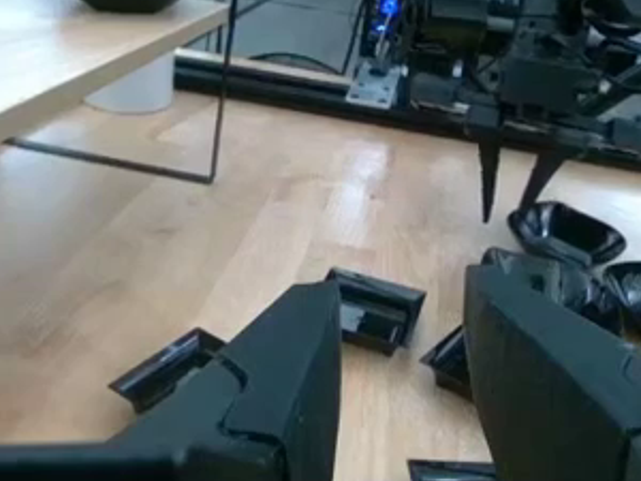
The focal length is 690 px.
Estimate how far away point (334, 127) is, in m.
0.745
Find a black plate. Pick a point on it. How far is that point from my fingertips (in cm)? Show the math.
Where the fingertips would meet: at (394, 291), depth ≈ 11.0 cm
Black plate: at (560, 234), depth ≈ 50.8 cm
Ahead = object depth − fingertip depth = 50.8 − 11.0 = 39.8 cm
Right of the fingertips ≈ 15.9 cm
Down from the fingertips ≈ 2.8 cm
Total distance = √(ahead² + right² + down²) = √(39.8² + 15.9² + 2.8²) = 42.9 cm
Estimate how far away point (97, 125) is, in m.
0.663
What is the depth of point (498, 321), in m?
0.088
